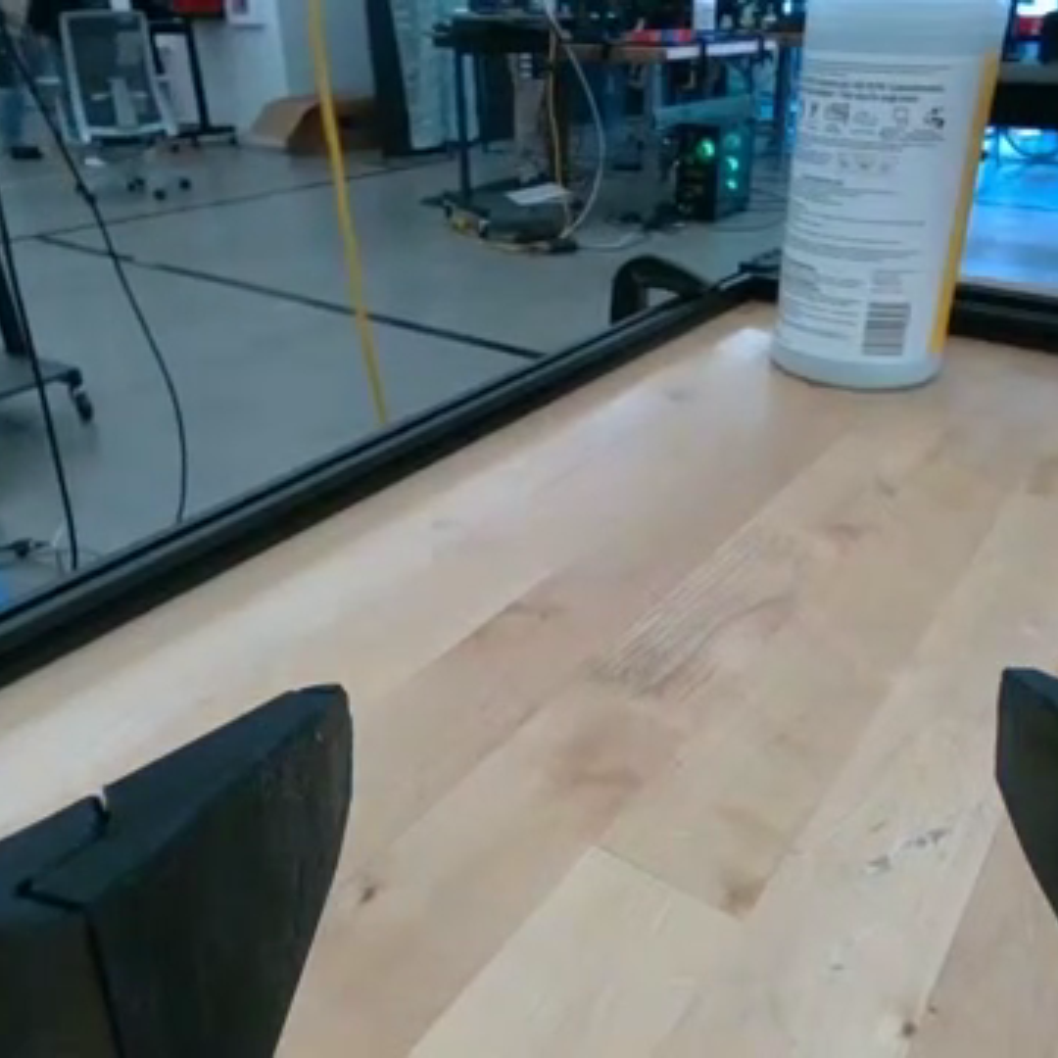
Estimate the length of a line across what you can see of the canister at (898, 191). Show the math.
Physical size: about 10.1 cm
Edge pixels: (788, 180), (970, 199)
Size in the image = sqrt((970 - 788)^2 + (199 - 180)^2) = 183 px
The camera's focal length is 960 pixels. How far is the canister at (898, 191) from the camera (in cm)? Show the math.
Distance from the camera = focal length * physical size / size in the image = 960 * 10.1 / 183 = 53.0 cm
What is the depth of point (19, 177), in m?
4.961
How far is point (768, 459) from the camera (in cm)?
49.0
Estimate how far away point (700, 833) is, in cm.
27.1
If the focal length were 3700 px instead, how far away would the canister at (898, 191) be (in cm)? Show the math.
Distance from the camera = focal length * physical size / size in the image = 3700 * 10.1 / 183 = 204.2 cm
